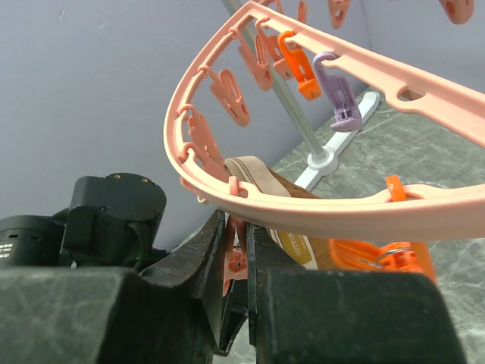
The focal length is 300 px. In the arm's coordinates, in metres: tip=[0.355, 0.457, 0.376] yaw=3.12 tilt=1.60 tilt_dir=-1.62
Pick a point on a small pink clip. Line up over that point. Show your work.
Small pink clip: at (237, 254)
Spot straight below the gripper: (237, 217)
Offset right in the picture ≈ -0.007 m
Offset up in the picture ≈ -0.013 m
Picture right, in the arm's axes = (cos(yaw), sin(yaw)) = (cos(3.12), sin(3.12)) = (-1.000, 0.022)
Picture up, in the arm's axes = (-sin(yaw), cos(yaw)) = (-0.022, -1.000)
Move = offset right × picture right + offset up × picture up = -0.007 × (-1.000, 0.022) + (-0.013) × (-0.022, -1.000) = (0.007, 0.013) m
New position = tip + move = (0.355, 0.457) + (0.007, 0.013) = (0.362, 0.470) m
Length of the move = √(0.007² + 0.013²) = 0.015 m
Lined up to begin with (within 0.02 m)? 0.015 < 0.02, so yes
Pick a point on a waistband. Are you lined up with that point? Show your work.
Waistband: at (261, 171)
Spot straight below the gripper: (237, 217)
Offset right in the picture ≈ 0.000 m
Offset up in the picture ≈ 0.057 m
Picture right, in the arm's axes = (cos(yaw), sin(yaw)) = (cos(3.12), sin(3.12)) = (-1.000, 0.022)
Picture up, in the arm's axes = (-sin(yaw), cos(yaw)) = (-0.022, -1.000)
Move = offset right × picture right + offset up × picture up = 0.000 × (-1.000, 0.022) + 0.057 × (-0.022, -1.000) = (-0.001, -0.057) m
New position = tip + move = (0.355, 0.457) + (-0.001, -0.057) = (0.354, 0.400) m
Length of the move = √((-0.001)² + (-0.057)²) = 0.057 m
Lined up (within 0.02 m)? 0.057 ≥ 0.02, so no
